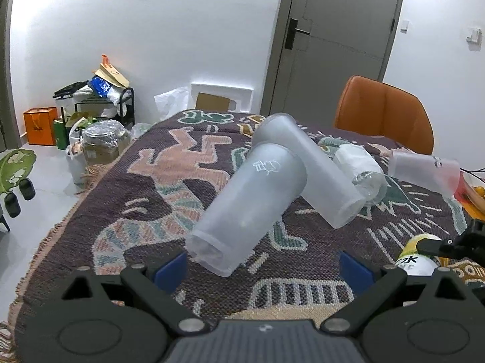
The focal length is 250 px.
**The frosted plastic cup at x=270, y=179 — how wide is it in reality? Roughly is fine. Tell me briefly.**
0.06 m or so.

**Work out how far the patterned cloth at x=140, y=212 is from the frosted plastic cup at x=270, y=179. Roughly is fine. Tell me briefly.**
Roughly 0.16 m in a straight line.

